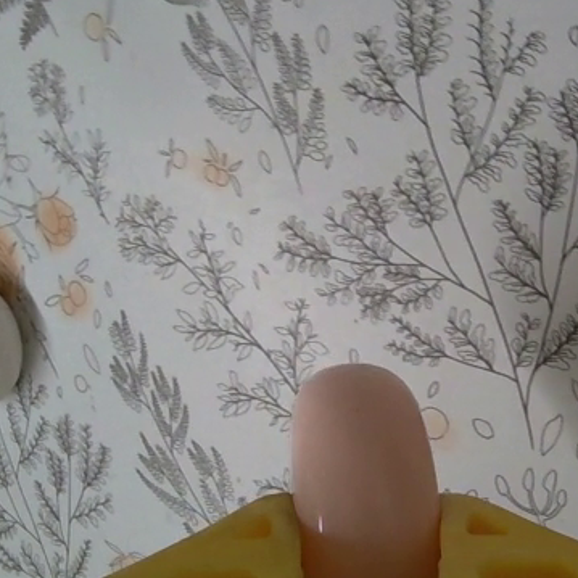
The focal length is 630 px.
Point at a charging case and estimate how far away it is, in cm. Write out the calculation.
Pixel: (363, 451)
Opposite edges: (299, 524), (437, 518)
Size in the image = sqrt((437 - 299)^2 + (524 - 518)^2) = 138 px
Physical size: about 1.8 cm
Distance = focal length * physical size / size in the image = 630 * 1.8 / 138 = 8.2 cm
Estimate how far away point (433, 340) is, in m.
0.167
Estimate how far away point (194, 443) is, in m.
0.205
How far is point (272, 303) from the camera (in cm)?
18.5
